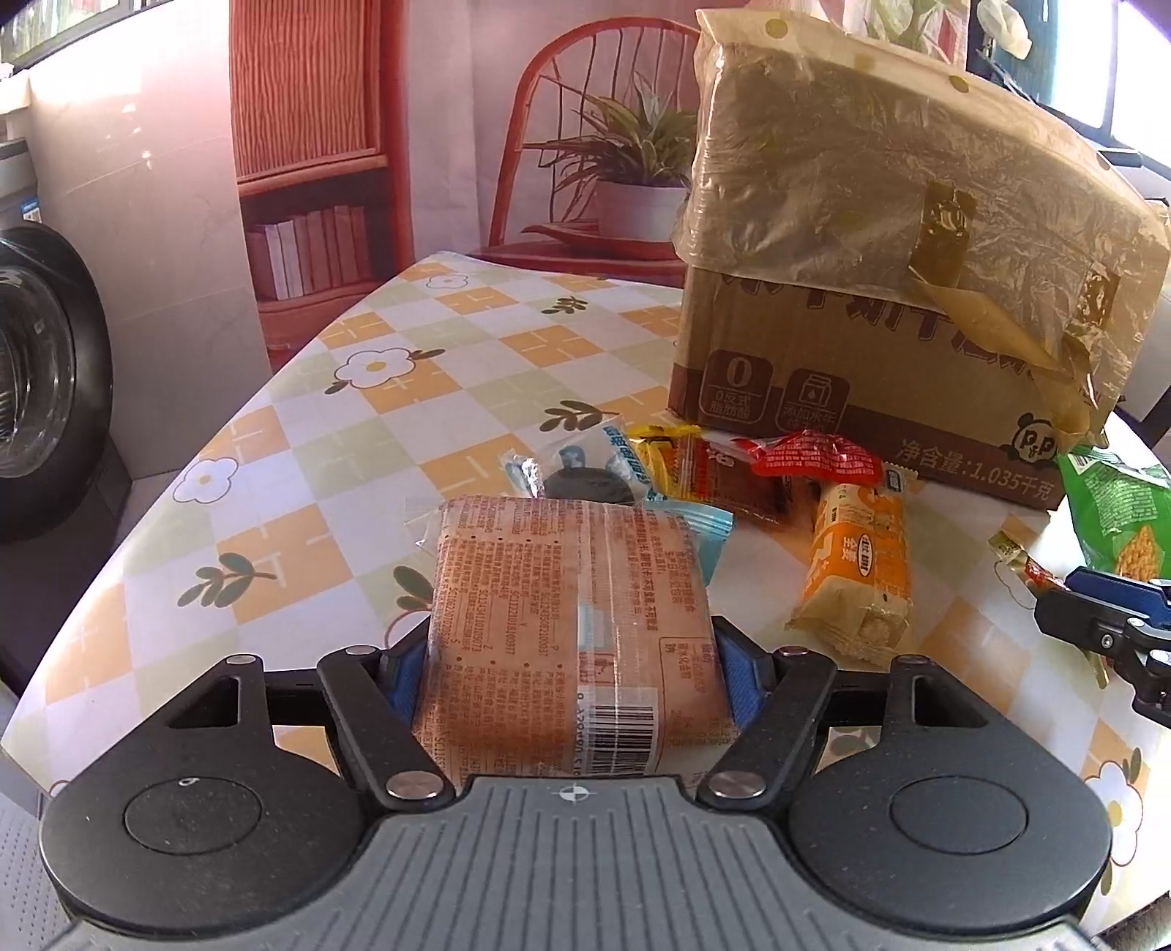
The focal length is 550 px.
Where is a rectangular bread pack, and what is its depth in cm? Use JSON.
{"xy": [568, 644], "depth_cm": 12.3}
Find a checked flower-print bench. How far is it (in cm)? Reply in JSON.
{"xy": [352, 454], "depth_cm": 27.4}
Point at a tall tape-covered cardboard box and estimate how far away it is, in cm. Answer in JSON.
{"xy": [879, 293], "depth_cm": 22.5}
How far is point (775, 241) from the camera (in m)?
0.227
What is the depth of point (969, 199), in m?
0.181
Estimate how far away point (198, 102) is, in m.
0.572
